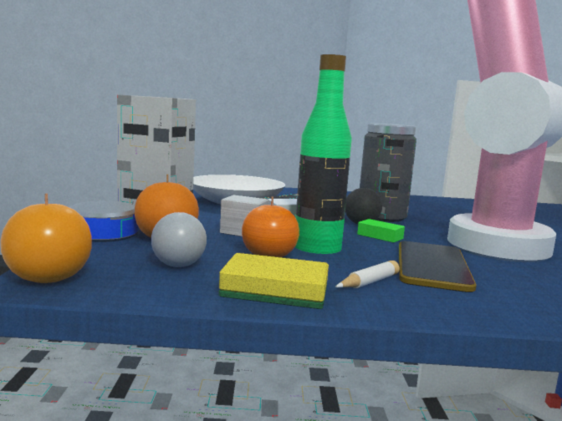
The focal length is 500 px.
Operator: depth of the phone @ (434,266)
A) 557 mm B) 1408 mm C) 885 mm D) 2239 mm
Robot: A)
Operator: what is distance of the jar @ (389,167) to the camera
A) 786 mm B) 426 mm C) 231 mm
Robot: A)
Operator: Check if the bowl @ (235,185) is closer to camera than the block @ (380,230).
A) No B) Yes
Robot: A)
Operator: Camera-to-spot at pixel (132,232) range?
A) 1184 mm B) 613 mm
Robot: B)
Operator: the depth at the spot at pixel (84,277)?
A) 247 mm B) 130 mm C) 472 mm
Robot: C)
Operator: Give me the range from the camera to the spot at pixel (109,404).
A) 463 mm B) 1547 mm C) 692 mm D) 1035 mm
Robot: B)
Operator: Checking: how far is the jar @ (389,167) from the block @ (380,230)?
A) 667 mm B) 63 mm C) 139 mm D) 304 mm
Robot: C)
